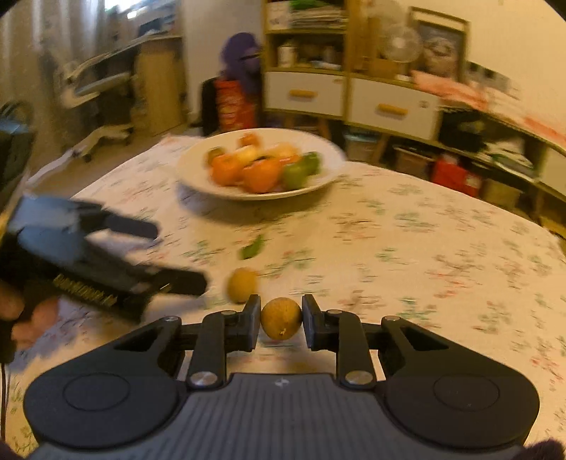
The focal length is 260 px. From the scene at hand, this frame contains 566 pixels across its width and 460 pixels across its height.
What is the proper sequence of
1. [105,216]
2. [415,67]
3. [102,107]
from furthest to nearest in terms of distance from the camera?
1. [102,107]
2. [415,67]
3. [105,216]

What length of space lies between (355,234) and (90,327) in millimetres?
264

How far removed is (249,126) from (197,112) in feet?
1.97

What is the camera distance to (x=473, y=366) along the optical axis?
0.05 m

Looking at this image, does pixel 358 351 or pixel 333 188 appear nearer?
pixel 358 351

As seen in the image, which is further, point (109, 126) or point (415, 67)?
point (109, 126)

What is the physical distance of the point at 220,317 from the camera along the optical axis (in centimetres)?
9.1

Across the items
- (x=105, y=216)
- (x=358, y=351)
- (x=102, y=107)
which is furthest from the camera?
(x=102, y=107)

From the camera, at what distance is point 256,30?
3.676 ft

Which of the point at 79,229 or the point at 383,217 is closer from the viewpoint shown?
the point at 79,229

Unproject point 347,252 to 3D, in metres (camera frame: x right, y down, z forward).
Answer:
(0.062, 0.011, 0.238)

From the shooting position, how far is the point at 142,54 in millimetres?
1193

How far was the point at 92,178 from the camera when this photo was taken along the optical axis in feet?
3.83

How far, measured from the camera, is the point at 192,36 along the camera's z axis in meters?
1.27

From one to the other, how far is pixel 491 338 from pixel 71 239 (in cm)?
31.2

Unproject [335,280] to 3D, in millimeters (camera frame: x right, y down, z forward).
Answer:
(45, 33, 213)

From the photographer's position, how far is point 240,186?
0.30m

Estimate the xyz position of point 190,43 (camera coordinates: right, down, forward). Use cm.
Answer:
(-60.3, -131.8, 131.7)

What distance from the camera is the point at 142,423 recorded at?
0.04m

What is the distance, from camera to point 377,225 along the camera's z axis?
269mm

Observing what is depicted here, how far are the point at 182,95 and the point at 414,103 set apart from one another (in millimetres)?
1609

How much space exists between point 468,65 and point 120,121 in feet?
7.51

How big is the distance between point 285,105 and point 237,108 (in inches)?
12.03
